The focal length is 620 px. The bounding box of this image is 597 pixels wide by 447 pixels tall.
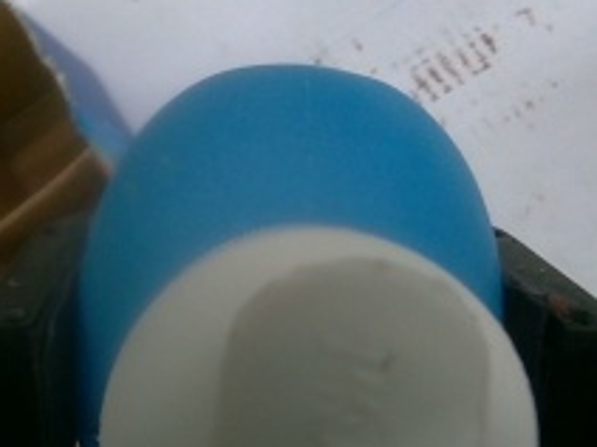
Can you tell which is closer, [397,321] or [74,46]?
[397,321]

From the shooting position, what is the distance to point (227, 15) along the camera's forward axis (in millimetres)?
468

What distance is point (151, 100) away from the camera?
468 millimetres

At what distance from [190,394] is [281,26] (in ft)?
1.466

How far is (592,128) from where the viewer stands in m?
0.485

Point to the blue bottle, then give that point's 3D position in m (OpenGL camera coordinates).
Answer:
(298,301), at (0.000, -0.007, -0.057)

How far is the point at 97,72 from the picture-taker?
18.34 inches

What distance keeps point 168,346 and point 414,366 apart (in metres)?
0.023

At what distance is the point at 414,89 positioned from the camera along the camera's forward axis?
0.477 m

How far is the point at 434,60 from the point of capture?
1.564 feet

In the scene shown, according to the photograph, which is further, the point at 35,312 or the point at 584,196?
the point at 584,196

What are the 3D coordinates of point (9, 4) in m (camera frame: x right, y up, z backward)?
(-0.152, 0.116, -0.303)

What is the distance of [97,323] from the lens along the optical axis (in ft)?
0.245

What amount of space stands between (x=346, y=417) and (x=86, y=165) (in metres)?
0.286

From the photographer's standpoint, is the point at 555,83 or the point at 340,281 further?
the point at 555,83

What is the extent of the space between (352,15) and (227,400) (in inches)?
17.87

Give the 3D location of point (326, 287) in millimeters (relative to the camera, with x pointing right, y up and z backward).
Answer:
(2, -6, -58)

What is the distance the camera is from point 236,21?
469 mm
